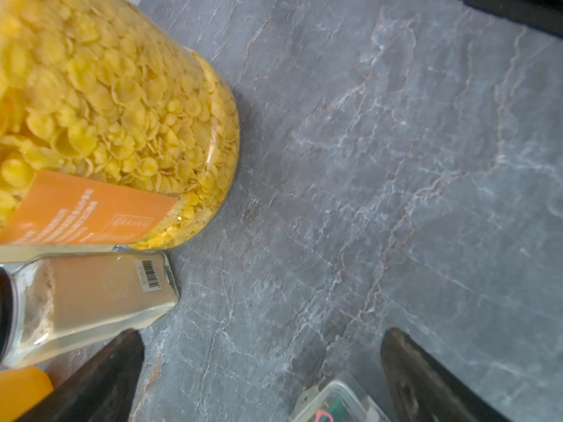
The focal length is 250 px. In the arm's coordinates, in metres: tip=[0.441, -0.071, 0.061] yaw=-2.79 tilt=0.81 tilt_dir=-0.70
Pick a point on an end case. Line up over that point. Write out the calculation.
End case: pixel (332, 405)
Where the gripper would land: (305, 315)
Gap right in the image: about 0.012 m
Gap up in the image: about -0.039 m
Image right, in the arm's axes = (cos(yaw), sin(yaw)) = (cos(-2.79), sin(-2.79)) = (-0.939, -0.344)
Image up, in the arm's axes = (-sin(yaw), cos(yaw)) = (0.344, -0.939)
Move = gap right * image right + gap up * image up = 0.012 * (-0.939, -0.344) + (-0.039) * (0.344, -0.939) = (-0.025, 0.032) m
Goal = tip + move = (0.441, -0.071) + (-0.025, 0.032) = (0.416, -0.039) m
Distance to move = sqrt((-0.025)^2 + 0.032^2) = 0.041 m
Lined up before moving (within 0.02 m)? 0.041 >= 0.02, so no
